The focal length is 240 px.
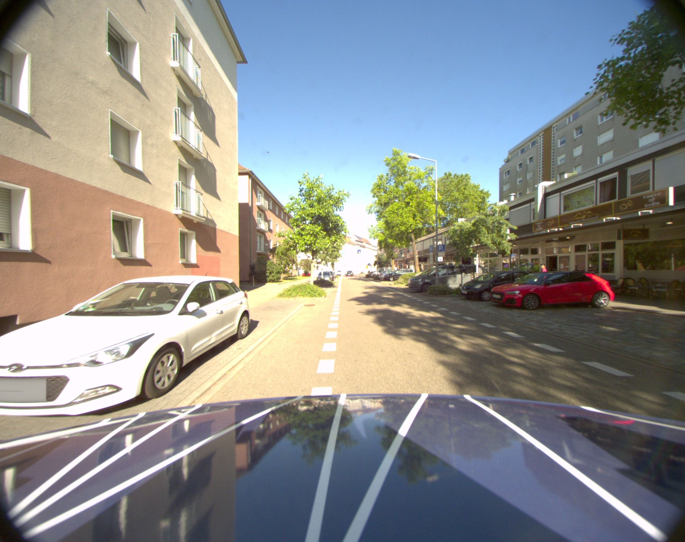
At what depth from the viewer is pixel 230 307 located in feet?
16.7

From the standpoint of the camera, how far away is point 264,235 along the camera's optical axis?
31036mm

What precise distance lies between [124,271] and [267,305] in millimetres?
5759

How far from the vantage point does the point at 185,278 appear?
10038 millimetres

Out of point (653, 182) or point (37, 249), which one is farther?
point (653, 182)

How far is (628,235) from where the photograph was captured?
36.6 feet

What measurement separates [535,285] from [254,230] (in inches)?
1015

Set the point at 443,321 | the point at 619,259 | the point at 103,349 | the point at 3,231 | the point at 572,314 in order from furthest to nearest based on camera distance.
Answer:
1. the point at 619,259
2. the point at 572,314
3. the point at 443,321
4. the point at 3,231
5. the point at 103,349

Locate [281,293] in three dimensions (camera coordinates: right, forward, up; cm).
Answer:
(-447, 1725, -142)

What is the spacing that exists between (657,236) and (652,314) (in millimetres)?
6182

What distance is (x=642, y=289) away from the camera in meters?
11.0

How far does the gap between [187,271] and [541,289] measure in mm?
14098

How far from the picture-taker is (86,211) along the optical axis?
6152 mm

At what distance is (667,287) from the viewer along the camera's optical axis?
9.88 meters

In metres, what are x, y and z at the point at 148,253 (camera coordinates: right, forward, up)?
(-6.60, 8.11, 0.68)

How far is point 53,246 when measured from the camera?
5.45 metres

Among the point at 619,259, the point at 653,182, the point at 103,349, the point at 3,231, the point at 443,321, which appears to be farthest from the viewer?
the point at 619,259

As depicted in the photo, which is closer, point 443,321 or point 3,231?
point 3,231

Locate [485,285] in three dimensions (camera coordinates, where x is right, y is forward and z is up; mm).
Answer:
(6857, 11671, -591)

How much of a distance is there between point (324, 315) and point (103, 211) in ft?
23.8

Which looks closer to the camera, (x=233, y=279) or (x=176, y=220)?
(x=176, y=220)

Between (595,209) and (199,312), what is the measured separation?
683 inches

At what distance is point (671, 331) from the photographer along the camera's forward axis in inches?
245
